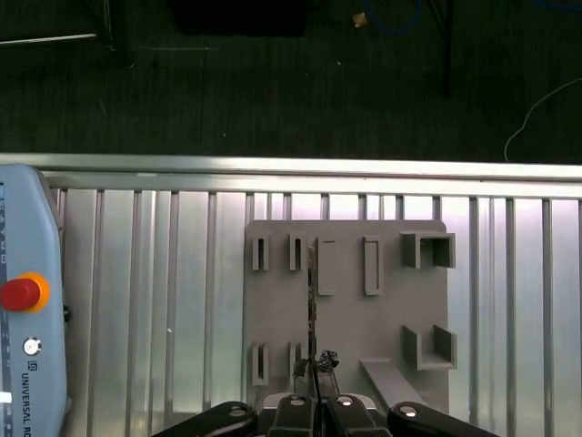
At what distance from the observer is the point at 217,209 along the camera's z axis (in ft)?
1.236

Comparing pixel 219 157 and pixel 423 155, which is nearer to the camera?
pixel 219 157

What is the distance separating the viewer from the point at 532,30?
4.007 feet

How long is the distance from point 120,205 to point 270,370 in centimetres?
23.1

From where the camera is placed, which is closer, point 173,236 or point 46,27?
point 173,236

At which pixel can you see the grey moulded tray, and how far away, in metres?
(382, 346), 0.365 metres

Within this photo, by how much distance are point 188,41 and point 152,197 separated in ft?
3.320

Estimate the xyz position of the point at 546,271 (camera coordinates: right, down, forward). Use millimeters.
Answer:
(272, 51, 377)

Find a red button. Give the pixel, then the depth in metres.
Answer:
[20,293], 0.311 metres

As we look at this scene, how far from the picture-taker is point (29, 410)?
0.327m

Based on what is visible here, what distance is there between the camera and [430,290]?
1.208ft

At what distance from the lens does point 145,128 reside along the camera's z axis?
1172 mm

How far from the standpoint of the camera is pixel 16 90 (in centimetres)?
117.7

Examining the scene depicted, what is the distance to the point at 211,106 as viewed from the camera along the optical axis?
3.863 feet

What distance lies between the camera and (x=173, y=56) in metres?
1.184

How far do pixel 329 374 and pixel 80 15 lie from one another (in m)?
1.487

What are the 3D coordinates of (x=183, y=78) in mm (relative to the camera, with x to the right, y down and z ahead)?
(-351, -476, 1181)

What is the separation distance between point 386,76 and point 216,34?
1.907ft

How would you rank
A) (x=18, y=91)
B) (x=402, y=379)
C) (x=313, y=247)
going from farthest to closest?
(x=18, y=91) > (x=313, y=247) > (x=402, y=379)
